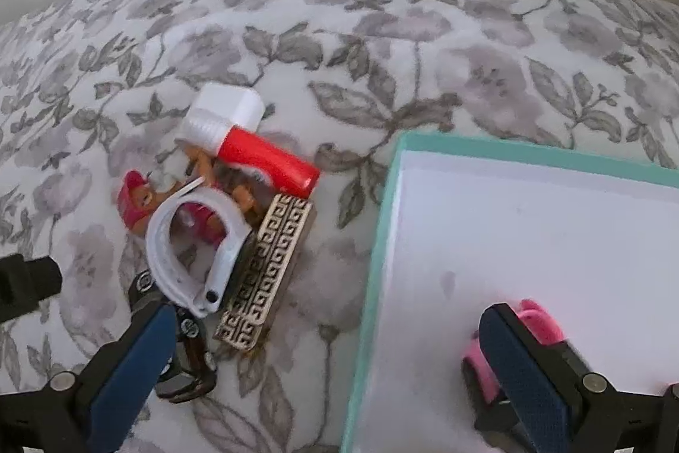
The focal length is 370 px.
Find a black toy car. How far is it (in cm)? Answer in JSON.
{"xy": [184, 366], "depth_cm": 14.5}
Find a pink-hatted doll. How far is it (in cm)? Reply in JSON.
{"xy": [140, 196], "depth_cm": 18.0}
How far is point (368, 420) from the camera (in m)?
0.143
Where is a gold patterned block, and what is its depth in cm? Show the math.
Location: (265, 277)
Endpoints: (233, 348), (290, 194)
Span in pixels = √((290 − 233)² + (348 − 194)²) = 164 px
Real span ≈ 8.1 cm
Distance from the camera = focal length × real span / span in pixels = 370 × 8.1 / 164 = 18.3 cm
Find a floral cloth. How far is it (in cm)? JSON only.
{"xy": [377, 46], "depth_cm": 23.4}
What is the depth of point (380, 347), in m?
0.158
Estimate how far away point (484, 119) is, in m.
0.205
